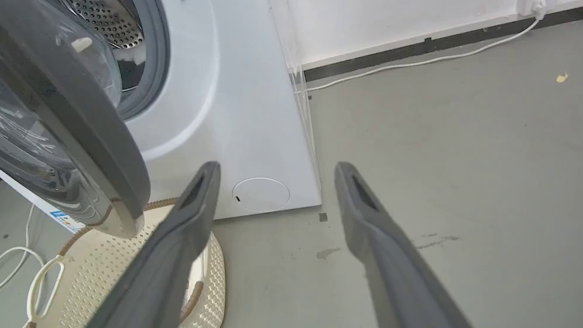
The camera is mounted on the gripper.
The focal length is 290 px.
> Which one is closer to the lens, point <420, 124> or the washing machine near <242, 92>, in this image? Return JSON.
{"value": "washing machine near <242, 92>"}
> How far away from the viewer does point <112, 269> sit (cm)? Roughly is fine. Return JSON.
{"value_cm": 58}
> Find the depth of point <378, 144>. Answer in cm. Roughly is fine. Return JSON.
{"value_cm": 73}
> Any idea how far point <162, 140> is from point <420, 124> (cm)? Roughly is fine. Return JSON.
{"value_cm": 61}
